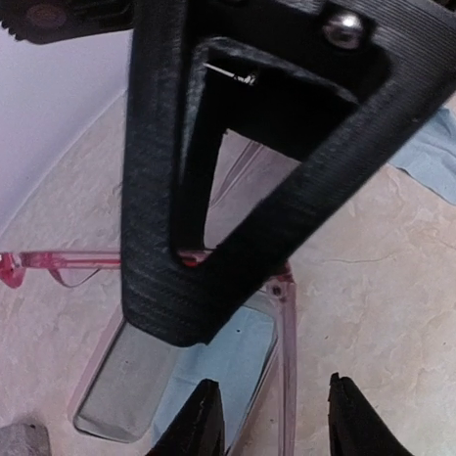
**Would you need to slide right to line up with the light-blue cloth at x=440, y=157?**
Yes

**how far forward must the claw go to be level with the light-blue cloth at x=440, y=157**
22.4 cm

